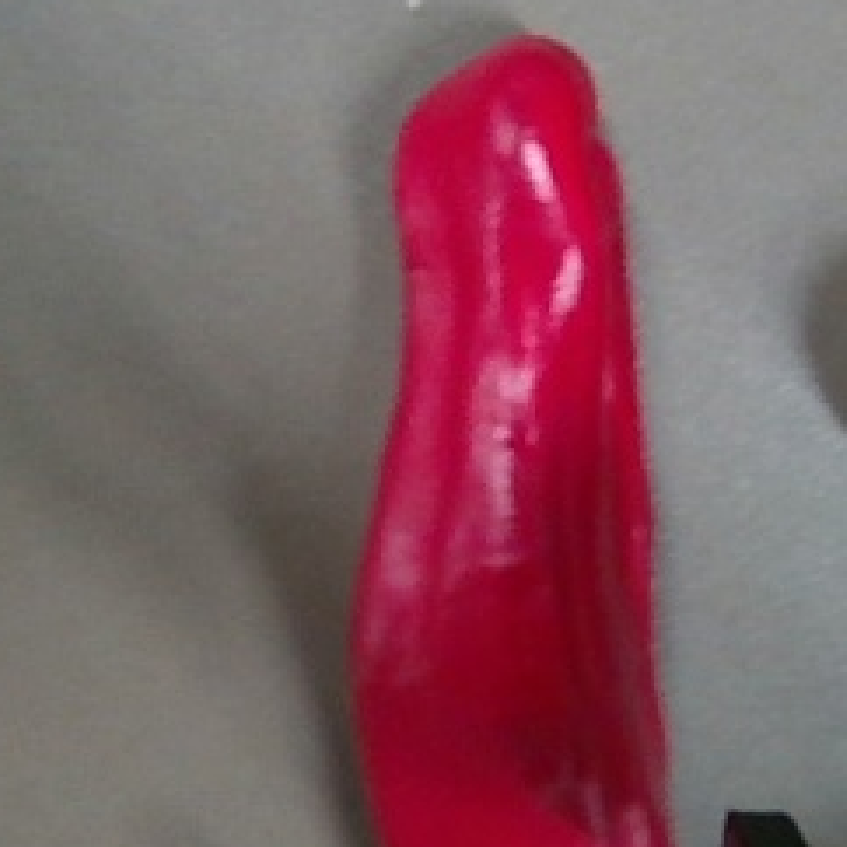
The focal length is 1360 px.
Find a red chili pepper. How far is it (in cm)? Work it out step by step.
Position in the image: (505, 631)
Edge pixels: (357, 585), (649, 554)
Apparent size = √((649 - 357)² + (585 - 554)²) = 294 px
True size ≈ 3.7 cm
Distance = focal length × true size / apparent size = 1360 × 3.7 / 294 = 17.1 cm
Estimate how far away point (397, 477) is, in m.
0.164
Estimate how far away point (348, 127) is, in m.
0.182
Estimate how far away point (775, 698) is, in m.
0.195
